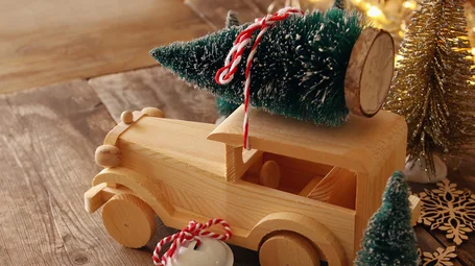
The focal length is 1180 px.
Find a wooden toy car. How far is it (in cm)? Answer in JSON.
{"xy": [251, 186], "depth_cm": 69.7}
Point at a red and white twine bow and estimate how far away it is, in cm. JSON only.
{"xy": [239, 52], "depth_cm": 65.9}
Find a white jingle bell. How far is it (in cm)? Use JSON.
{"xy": [199, 265], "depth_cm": 69.3}
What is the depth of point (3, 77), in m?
0.986
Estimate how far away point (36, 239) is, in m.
0.769
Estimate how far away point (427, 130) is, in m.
0.751
